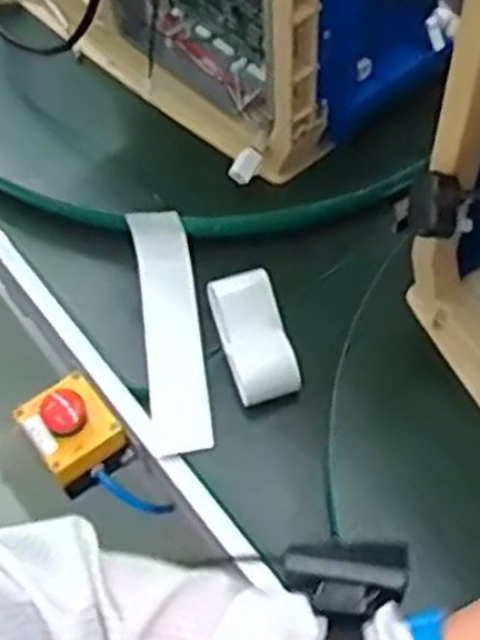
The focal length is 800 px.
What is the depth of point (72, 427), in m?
0.697
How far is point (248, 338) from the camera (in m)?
0.705
